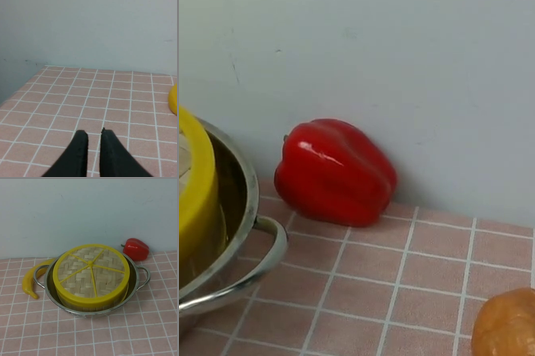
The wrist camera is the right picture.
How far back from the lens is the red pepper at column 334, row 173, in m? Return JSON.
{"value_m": 0.532}
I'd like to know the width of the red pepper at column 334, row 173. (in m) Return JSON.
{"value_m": 0.091}
